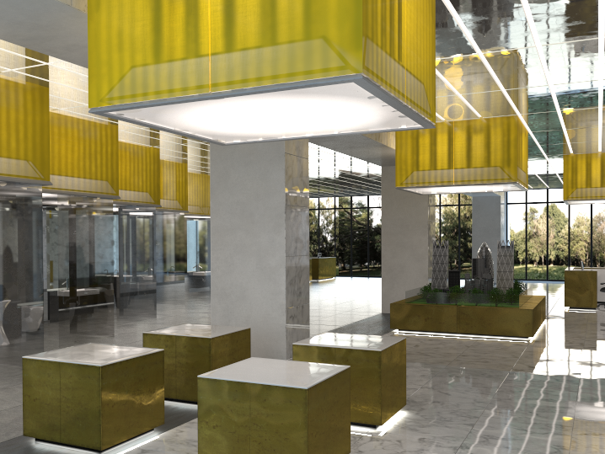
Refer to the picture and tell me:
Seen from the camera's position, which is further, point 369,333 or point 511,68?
point 369,333

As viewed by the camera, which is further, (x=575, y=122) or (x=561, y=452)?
(x=575, y=122)

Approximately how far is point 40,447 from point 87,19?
5.43 metres

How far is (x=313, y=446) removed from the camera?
7.72 meters

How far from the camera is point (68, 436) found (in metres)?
8.60

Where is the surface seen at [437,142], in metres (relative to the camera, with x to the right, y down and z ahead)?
(3.58, -2.29, 21.17)

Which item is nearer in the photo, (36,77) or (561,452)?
(561,452)

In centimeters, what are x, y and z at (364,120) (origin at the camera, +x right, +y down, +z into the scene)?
(73, -131, 935)

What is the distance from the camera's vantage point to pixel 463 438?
33.8 feet

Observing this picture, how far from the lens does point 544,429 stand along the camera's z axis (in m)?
11.0

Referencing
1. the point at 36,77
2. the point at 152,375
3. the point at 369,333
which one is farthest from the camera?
the point at 369,333

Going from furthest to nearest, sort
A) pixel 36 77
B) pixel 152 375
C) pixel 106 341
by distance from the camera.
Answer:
pixel 106 341, pixel 36 77, pixel 152 375

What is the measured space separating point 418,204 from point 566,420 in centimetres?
1607

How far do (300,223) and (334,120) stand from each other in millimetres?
5836

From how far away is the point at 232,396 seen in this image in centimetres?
783

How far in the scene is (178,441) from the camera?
9345mm

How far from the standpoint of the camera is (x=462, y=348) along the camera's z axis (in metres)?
18.9

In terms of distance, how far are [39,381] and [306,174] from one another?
7.98 m

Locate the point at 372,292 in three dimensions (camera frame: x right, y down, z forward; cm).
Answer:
(342, 337, 3823)

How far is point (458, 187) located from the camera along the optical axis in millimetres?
21812

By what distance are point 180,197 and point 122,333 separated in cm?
1008

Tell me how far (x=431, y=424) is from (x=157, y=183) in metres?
15.6

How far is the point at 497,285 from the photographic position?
23.3 m
